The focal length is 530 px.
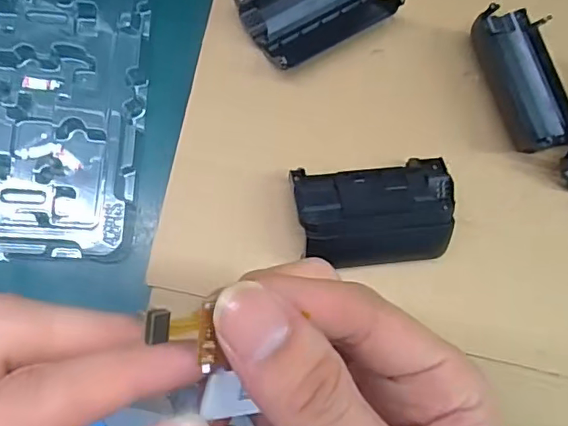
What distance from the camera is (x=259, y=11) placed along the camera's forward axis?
0.255 m

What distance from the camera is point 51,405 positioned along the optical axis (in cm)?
11.1

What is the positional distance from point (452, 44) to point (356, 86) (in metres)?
0.057

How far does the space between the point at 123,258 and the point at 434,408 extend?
158 mm

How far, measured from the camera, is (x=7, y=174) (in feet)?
0.811

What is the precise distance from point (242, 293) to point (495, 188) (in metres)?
0.186

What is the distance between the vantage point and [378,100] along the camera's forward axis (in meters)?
0.269

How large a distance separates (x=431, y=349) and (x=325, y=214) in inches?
3.57

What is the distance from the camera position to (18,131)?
25.1cm

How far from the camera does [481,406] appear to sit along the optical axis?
0.494 ft

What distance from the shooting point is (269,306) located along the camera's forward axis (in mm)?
127

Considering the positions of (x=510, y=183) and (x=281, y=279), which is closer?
(x=281, y=279)

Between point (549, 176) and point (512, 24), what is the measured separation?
0.267ft

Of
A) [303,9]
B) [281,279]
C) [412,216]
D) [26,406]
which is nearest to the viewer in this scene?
[26,406]

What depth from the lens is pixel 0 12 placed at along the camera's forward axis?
25.9 cm

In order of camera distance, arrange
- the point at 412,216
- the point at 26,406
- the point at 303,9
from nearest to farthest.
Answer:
the point at 26,406
the point at 412,216
the point at 303,9

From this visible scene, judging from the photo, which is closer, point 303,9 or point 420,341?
point 420,341

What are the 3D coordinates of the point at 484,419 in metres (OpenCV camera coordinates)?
(0.053, 0.055, 0.148)

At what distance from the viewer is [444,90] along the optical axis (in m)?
0.274

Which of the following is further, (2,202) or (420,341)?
(2,202)

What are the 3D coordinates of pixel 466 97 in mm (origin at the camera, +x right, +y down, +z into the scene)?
(93, -60, 275)

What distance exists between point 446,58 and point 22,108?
8.56 inches

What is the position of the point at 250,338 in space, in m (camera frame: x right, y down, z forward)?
(-0.008, 0.029, 0.125)
